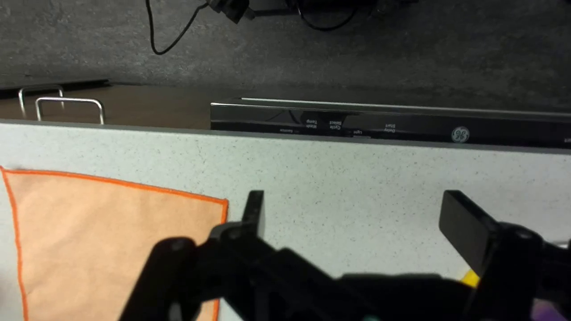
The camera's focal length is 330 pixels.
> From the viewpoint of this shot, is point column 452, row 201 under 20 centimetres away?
yes
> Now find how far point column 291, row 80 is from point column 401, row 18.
43.6 centimetres
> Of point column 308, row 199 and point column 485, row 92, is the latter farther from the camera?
yes
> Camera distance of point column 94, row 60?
127.2 centimetres
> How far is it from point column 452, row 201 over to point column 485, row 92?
122.9 centimetres
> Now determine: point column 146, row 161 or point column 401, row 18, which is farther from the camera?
point column 401, row 18
